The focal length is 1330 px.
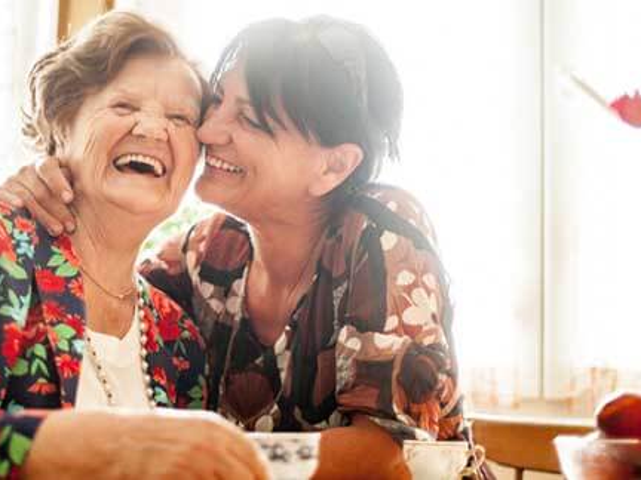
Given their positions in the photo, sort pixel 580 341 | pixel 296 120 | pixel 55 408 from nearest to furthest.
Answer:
1. pixel 55 408
2. pixel 296 120
3. pixel 580 341

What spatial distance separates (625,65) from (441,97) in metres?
0.54

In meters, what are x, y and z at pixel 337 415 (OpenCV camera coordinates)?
(0.02, 0.23, 1.75)

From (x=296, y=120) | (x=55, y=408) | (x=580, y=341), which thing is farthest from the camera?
(x=580, y=341)

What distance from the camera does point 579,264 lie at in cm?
395

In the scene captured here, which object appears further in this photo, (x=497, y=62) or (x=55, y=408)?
(x=497, y=62)

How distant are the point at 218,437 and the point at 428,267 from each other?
83 centimetres

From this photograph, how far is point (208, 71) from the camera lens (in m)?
1.86

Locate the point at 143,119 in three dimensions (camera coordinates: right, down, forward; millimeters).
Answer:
(-220, -150, 1642)

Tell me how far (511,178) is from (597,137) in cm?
28

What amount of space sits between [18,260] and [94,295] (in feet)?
0.62

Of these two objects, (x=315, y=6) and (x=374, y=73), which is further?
(x=315, y=6)

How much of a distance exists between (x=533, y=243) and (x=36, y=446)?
10.0ft

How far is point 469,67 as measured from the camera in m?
4.04

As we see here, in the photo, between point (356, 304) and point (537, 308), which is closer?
point (356, 304)

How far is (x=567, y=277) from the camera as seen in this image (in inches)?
156

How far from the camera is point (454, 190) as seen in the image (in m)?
3.99

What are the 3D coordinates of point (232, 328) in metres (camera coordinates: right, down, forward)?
(-0.13, 0.13, 1.89)

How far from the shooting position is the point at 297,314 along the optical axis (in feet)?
6.00

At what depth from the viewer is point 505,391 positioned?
3874mm

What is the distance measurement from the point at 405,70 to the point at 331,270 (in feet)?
7.62

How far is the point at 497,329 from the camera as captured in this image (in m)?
3.94

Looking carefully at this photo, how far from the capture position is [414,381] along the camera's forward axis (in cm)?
168
